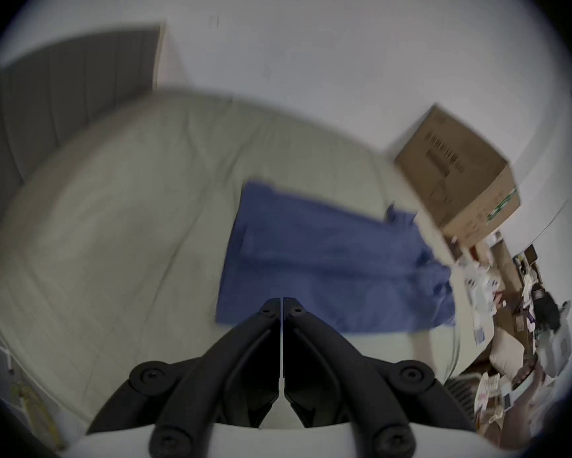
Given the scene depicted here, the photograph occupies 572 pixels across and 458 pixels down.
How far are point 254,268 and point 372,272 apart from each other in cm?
23.5

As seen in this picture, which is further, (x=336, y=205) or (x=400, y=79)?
(x=400, y=79)

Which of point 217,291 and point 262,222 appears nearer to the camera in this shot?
point 217,291

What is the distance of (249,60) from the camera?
632 mm

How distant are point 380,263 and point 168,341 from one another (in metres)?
0.400

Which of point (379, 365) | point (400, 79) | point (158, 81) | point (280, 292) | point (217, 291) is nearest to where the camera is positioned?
point (379, 365)

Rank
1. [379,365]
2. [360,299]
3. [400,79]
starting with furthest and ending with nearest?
[400,79]
[360,299]
[379,365]

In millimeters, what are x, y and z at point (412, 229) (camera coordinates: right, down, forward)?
(407, 3, 518)

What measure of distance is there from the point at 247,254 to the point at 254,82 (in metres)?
0.889

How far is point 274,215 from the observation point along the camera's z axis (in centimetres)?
32.9

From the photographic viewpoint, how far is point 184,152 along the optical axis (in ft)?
1.085

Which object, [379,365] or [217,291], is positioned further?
[217,291]

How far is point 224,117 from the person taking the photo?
1.529 ft

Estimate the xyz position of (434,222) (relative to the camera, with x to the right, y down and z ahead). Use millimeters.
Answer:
(690, -26, 701)

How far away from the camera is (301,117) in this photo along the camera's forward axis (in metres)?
0.686

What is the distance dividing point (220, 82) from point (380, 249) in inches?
36.45

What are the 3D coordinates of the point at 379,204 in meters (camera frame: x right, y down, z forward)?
(0.284, -0.073, 0.521)

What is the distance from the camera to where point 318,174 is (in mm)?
467

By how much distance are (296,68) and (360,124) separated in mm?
468

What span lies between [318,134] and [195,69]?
714 millimetres

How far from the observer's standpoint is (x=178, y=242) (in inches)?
9.27

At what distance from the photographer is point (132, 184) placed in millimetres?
246

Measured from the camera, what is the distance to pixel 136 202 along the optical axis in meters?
0.236
